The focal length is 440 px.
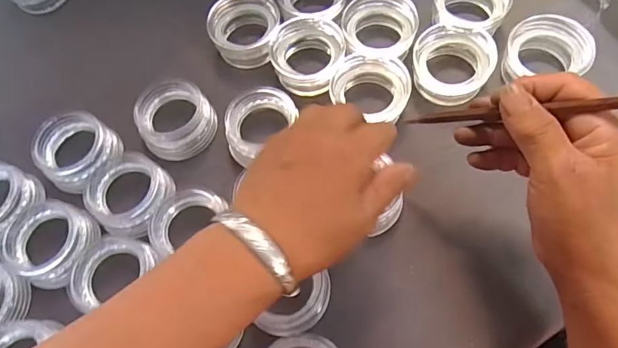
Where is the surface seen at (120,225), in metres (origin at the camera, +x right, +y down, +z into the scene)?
(-0.155, 0.042, 0.356)

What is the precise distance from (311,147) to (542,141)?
4.91 inches

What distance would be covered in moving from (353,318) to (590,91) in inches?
8.28

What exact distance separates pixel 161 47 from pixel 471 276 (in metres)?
0.454

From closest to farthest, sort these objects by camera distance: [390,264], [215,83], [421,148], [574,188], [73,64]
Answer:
[574,188] < [390,264] < [421,148] < [215,83] < [73,64]

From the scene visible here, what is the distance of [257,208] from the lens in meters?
0.222

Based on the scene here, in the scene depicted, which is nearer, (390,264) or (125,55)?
(390,264)

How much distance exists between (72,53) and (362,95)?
1.156ft

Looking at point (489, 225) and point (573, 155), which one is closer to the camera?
point (573, 155)

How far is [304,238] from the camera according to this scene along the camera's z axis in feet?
0.709

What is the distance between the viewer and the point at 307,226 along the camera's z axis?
21.6 cm

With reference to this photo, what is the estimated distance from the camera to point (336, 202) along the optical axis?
0.221 metres

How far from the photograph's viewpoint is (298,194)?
0.222m

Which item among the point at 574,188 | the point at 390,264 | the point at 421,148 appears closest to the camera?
the point at 574,188

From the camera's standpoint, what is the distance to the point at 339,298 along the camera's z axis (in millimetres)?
330

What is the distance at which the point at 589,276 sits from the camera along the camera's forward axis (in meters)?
0.231

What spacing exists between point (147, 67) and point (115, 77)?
4.1 cm

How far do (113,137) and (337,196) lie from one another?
0.262m

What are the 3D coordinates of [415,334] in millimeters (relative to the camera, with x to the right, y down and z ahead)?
(79, 119, 319)

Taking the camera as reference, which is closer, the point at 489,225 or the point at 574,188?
the point at 574,188

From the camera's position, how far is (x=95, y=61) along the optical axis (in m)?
0.534

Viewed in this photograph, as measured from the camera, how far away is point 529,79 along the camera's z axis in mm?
259

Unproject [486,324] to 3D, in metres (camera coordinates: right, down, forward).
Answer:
(0.130, 0.110, 0.317)
